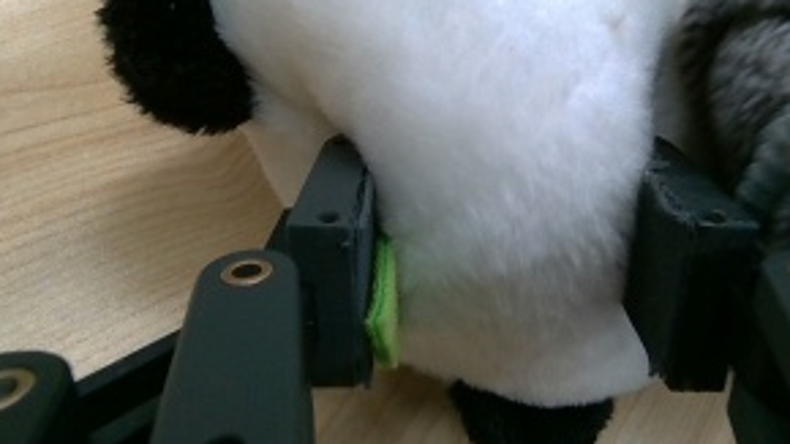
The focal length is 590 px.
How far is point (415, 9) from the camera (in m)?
0.084
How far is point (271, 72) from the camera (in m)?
0.098
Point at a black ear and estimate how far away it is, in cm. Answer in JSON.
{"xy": [178, 69], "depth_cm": 9.8}
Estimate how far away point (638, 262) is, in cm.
8.5
